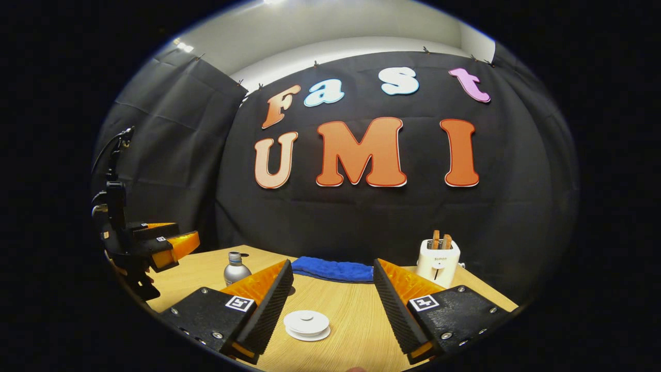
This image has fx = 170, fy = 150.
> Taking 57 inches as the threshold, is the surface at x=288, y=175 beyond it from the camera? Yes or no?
No.
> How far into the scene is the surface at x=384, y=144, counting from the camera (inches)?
23.3 inches.
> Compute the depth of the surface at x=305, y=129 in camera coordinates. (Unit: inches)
30.3 inches.
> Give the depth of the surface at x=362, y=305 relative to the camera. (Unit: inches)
13.5 inches.
